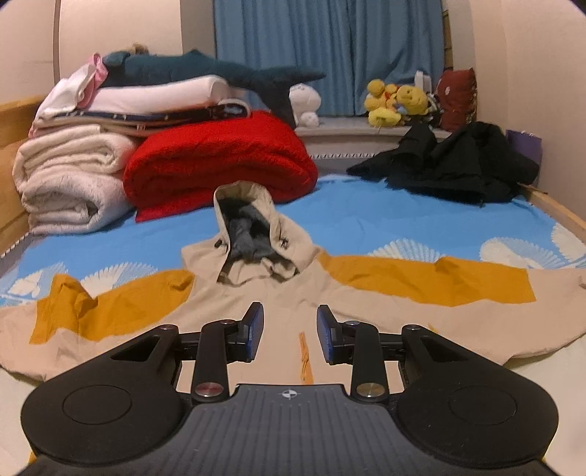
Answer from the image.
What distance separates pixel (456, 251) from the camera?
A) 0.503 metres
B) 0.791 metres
A)

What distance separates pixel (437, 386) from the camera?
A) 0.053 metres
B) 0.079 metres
A)

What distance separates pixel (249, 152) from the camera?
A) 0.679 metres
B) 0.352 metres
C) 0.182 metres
A)

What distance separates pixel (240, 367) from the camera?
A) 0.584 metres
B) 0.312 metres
B)

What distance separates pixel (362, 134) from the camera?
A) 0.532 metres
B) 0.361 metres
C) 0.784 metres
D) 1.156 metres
D)

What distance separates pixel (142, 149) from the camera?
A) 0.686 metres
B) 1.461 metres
A)

